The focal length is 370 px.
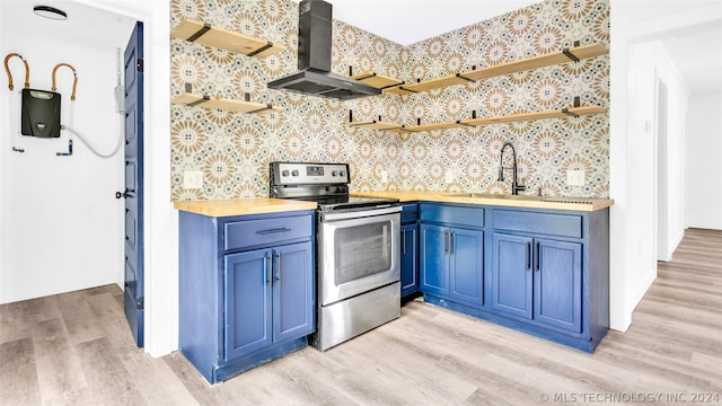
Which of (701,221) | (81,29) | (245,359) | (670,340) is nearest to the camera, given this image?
(245,359)

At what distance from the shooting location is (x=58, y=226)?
3.44 metres

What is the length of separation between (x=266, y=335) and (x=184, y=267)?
64cm

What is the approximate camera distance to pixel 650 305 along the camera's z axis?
306 centimetres

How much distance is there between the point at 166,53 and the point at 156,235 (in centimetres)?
109

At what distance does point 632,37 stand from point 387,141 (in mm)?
2086

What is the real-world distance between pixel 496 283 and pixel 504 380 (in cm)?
80

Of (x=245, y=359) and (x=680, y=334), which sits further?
(x=680, y=334)

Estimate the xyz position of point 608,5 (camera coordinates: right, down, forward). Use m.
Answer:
(1.71, -1.37, 2.58)

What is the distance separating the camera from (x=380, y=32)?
11.7 ft

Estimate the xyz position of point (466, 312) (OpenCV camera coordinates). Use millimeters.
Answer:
(807, 842, 2857)

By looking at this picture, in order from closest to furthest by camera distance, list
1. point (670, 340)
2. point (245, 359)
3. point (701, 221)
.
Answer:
point (245, 359) → point (670, 340) → point (701, 221)

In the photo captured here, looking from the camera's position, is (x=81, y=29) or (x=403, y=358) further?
(x=81, y=29)

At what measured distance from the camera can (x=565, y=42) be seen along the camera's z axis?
281 cm

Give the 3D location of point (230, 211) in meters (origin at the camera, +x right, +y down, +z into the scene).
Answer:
(-0.65, 0.04, 1.86)

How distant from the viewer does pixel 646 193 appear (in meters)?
3.42

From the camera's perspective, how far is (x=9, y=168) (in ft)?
10.4

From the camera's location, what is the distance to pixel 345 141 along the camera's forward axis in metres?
3.40

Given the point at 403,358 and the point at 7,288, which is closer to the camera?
the point at 403,358

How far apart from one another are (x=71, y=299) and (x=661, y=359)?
14.5 feet

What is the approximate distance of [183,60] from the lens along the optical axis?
7.70 feet

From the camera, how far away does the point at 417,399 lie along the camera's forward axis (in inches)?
69.8

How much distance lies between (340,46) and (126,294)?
2668 mm
